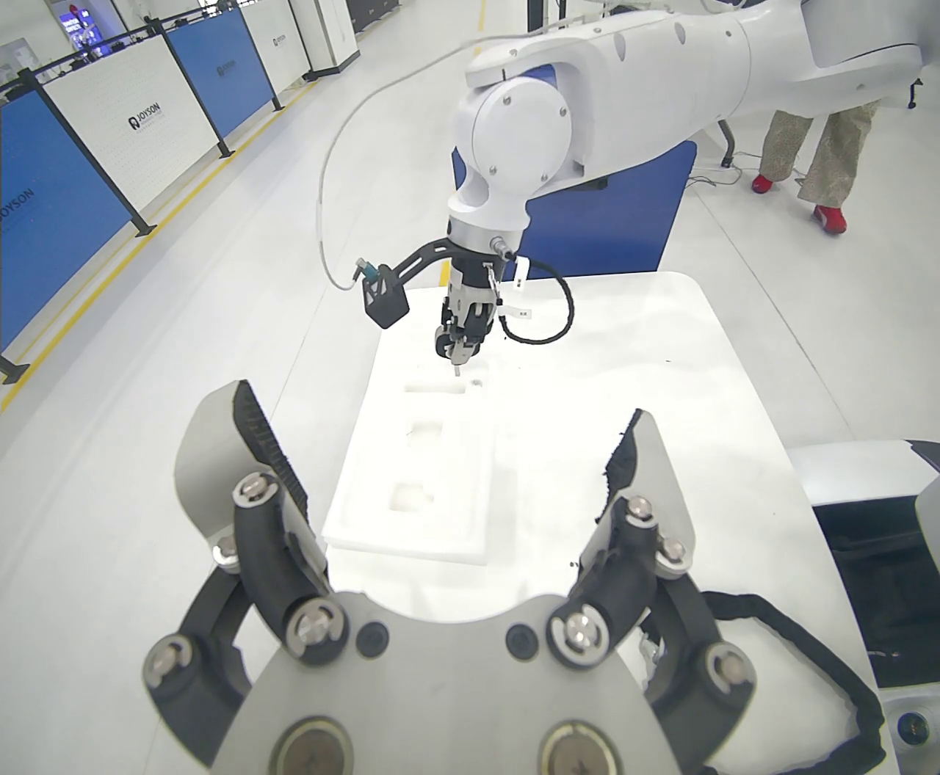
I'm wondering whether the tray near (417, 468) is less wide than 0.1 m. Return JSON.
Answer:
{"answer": false}
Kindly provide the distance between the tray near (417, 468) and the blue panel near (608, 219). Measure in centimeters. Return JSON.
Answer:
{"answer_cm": 57.0}
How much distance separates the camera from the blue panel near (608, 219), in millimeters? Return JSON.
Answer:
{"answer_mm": 642}
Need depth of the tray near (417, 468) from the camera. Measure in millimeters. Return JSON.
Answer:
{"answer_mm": 465}
